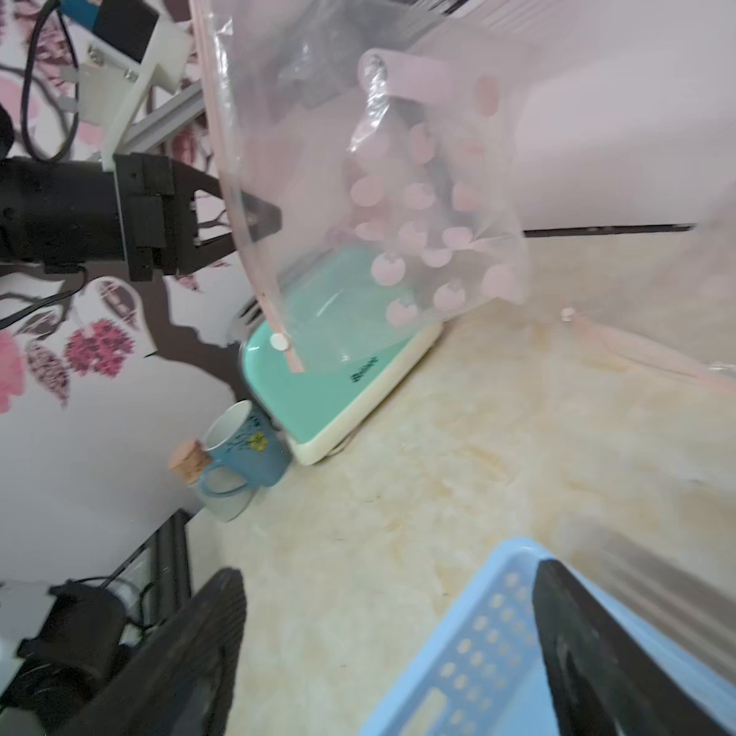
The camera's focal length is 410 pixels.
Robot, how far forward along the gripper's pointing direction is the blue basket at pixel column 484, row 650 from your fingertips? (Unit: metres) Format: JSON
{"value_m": 0.088}
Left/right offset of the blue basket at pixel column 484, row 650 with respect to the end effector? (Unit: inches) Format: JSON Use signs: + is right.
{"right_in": 2.2}
